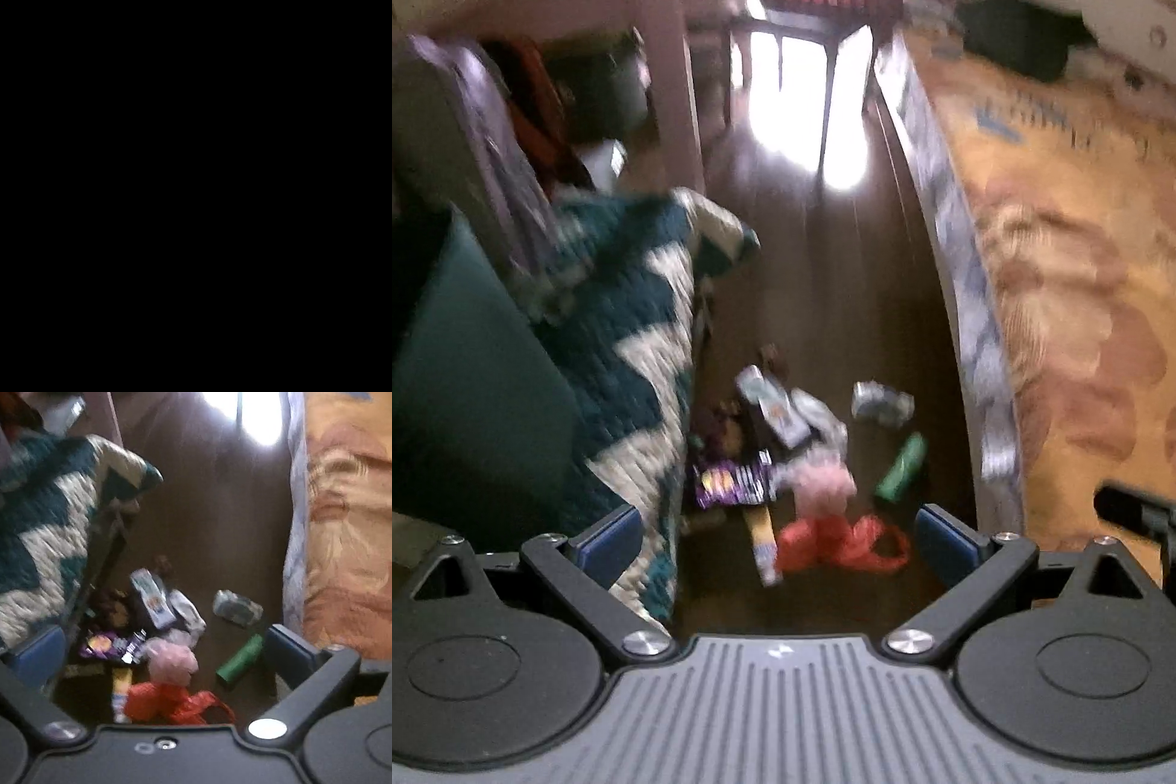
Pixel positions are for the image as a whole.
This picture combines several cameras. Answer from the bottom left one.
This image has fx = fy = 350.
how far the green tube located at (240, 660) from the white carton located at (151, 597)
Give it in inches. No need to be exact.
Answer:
~11 inches.
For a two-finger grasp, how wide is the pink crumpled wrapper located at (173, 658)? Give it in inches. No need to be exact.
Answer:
~4 inches.
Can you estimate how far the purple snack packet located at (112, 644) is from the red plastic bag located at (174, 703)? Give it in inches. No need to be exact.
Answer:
~8 inches.
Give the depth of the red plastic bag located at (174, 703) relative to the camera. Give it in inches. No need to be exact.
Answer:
~29 inches.
